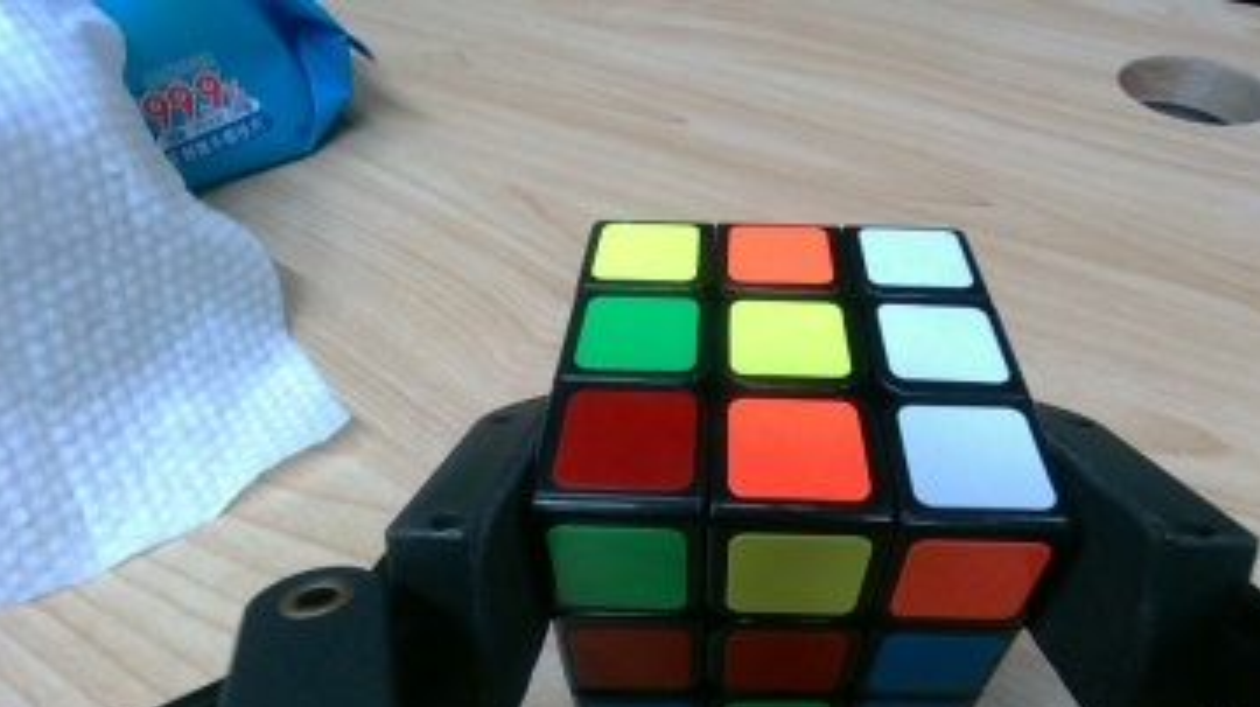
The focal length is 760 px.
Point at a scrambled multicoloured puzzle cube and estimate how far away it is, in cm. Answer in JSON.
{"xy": [799, 505], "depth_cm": 6.8}
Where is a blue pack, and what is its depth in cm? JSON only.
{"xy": [236, 75], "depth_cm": 21.1}
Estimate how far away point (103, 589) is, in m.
0.14
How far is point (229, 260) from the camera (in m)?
0.17
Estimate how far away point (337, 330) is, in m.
0.18
